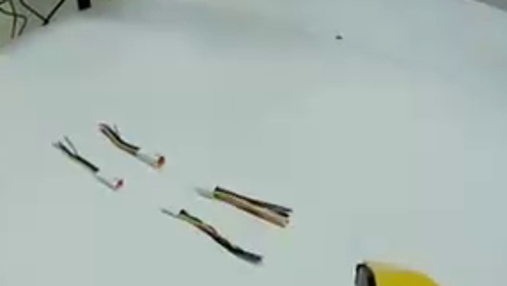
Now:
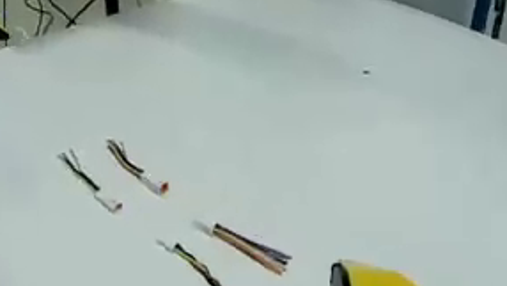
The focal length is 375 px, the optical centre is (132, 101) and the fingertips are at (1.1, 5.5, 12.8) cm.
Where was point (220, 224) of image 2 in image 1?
[220, 187]
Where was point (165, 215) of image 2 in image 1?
[165, 185]
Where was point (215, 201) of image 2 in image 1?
[211, 166]
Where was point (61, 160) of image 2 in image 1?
[56, 148]
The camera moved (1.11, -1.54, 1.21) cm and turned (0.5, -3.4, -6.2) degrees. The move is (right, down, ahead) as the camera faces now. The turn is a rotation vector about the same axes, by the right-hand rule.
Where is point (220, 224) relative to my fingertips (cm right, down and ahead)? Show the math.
In image 1: (220, 187)
Lens distortion: too large to triangulate
Depth ≈ 28.8 cm
Right of the camera ≈ 7.2 cm
Down from the camera ≈ 10.0 cm
From the fingertips = (right, down, depth) - fingertips = (7.2, 10.0, 28.8) - (1.1, 5.5, 12.8) = (6.1, 4.5, 16.0) cm
Between the fingers? no
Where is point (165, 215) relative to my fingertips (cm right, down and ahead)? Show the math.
In image 1: (165, 185)
Lens distortion: too large to triangulate
Depth ≈ 30.1 cm
Right of the camera ≈ 2.8 cm
Down from the camera ≈ 9.5 cm
From the fingertips = (right, down, depth) - fingertips = (2.8, 9.5, 30.1) - (1.1, 5.5, 12.8) = (1.7, 4.0, 17.3) cm
Between the fingers? no
